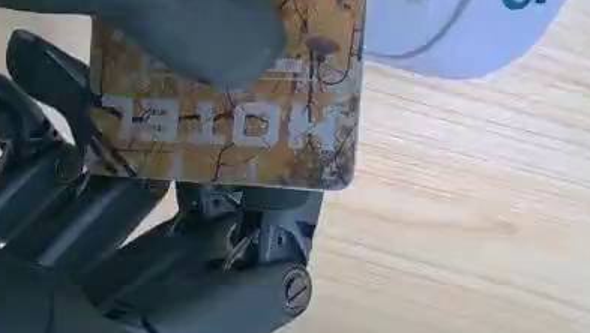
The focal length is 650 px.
* **which nearer the point at (359, 204) or the point at (488, 104):** The point at (488, 104)
* **the point at (473, 155) depth from viewpoint:** 22.1 centimetres
* **the point at (515, 174) depth:** 22.4 centimetres
* **nearer to lens (the point at (431, 261) / the point at (398, 137)):** The point at (398, 137)
* **camera-to-point at (388, 197) distance:** 24.4 centimetres
